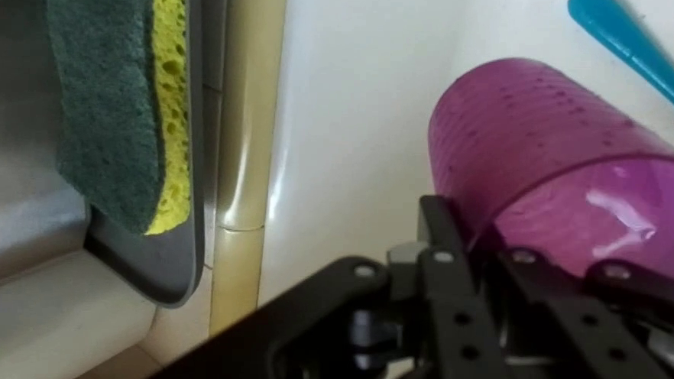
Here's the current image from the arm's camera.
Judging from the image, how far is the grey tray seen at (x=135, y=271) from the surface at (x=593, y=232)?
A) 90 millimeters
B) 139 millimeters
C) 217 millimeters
C
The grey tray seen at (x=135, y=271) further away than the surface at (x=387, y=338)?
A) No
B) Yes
B
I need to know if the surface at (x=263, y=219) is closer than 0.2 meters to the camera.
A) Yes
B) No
B
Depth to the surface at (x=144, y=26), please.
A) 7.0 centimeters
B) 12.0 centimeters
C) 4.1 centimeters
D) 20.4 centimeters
D
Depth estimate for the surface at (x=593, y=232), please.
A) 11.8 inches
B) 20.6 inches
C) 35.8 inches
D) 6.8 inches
D
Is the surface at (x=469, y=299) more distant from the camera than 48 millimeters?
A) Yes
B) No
A
